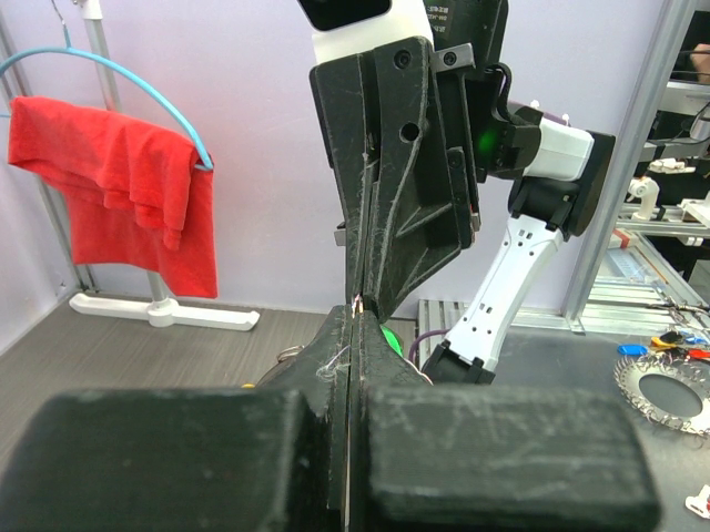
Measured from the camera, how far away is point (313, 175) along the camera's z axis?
30.12 inches

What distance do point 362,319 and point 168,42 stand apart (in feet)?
2.361

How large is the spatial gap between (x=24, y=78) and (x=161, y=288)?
1.365 feet

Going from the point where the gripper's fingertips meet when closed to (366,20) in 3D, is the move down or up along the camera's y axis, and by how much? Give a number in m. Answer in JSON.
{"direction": "up", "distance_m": 0.126}

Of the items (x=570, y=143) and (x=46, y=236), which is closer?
(x=570, y=143)

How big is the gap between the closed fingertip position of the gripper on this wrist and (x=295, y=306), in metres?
0.778

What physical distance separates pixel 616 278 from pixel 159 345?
3.141 feet

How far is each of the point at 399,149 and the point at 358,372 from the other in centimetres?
11.2

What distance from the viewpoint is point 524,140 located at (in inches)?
12.57

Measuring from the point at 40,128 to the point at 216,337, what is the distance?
1.374 feet

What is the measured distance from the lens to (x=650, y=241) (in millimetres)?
1200

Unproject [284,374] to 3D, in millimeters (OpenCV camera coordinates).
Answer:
(-14, 22, 89)

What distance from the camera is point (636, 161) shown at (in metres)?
0.678

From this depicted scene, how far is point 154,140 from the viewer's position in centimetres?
55.3

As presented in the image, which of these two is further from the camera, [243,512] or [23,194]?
[23,194]

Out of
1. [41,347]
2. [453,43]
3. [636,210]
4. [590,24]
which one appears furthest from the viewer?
[636,210]

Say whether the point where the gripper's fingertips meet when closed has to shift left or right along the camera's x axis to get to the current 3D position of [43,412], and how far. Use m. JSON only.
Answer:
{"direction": "left", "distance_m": 0.023}

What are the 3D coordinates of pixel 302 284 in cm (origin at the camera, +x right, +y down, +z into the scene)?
(-10.7, 3.4, 88.4)

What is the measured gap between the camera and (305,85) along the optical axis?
0.688 meters

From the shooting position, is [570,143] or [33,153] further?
[33,153]

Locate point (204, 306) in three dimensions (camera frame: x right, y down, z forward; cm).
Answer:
(-30.3, 7.9, 87.6)

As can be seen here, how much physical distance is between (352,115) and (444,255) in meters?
0.076

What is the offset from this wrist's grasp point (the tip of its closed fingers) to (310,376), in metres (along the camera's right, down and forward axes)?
(-0.007, 0.005, -0.062)

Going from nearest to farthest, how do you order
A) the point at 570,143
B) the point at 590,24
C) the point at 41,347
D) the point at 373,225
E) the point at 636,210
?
the point at 373,225 < the point at 570,143 < the point at 590,24 < the point at 41,347 < the point at 636,210

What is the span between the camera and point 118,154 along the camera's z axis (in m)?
0.571

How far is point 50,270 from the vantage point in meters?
0.852

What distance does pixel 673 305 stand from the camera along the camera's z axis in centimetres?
88.4
